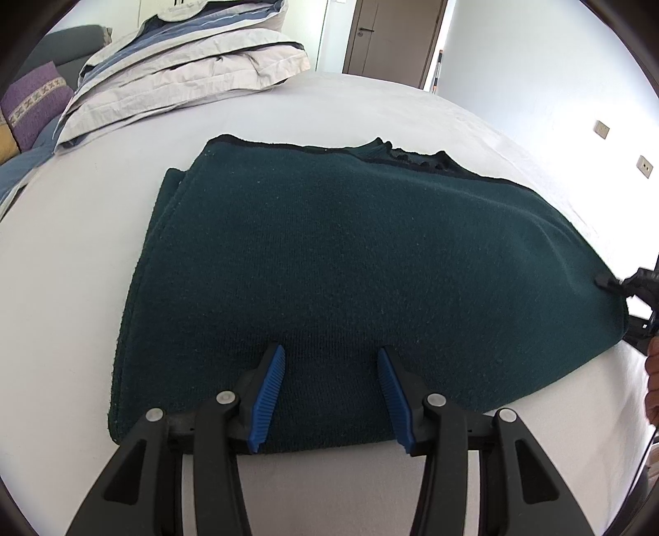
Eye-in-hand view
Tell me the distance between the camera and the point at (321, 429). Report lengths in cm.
Roughly 9.3 centimeters.

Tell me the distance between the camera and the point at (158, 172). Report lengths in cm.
Roughly 21.2 centimeters.

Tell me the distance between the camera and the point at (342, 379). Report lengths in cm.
Roughly 10.4 centimeters.

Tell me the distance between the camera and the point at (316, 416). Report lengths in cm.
Roughly 9.5 centimeters.

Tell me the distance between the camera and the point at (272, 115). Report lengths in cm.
Roughly 34.7 centimeters.

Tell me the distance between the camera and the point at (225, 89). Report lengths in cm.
Roughly 40.2 centimeters.

